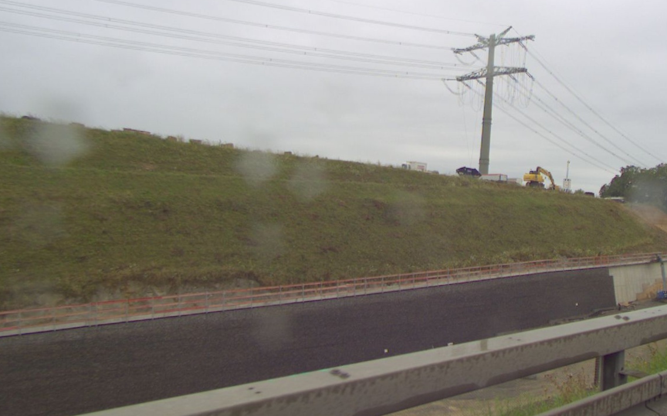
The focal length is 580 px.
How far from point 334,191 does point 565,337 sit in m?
28.8

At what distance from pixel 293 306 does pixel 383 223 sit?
2021 cm

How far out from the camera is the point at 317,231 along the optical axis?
57.5 metres

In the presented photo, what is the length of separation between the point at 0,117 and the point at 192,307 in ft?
103

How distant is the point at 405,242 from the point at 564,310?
72.2 ft

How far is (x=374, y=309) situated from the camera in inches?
1987

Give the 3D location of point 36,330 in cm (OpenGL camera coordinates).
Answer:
(-1762, -708, -3664)

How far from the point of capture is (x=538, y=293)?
64.2 metres

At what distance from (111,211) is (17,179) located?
297 inches

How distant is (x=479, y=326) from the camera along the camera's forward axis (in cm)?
5767

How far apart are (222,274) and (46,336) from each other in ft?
45.3

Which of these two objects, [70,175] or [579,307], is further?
[579,307]

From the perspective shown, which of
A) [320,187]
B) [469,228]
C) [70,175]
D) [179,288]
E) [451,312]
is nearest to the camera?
[179,288]

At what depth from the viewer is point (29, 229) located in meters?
45.1

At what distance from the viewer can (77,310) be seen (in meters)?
41.1

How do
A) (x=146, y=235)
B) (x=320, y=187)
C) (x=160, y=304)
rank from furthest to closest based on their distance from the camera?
(x=320, y=187), (x=146, y=235), (x=160, y=304)

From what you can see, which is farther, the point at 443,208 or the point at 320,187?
the point at 443,208

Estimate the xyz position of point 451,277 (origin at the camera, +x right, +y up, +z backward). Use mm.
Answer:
(11703, -6586, -56146)

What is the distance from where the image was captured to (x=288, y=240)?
5478 cm

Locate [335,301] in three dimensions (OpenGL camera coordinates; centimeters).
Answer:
(31, -748, -4841)

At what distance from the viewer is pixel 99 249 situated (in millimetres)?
45498

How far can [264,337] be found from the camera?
44.5 meters

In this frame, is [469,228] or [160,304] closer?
[160,304]
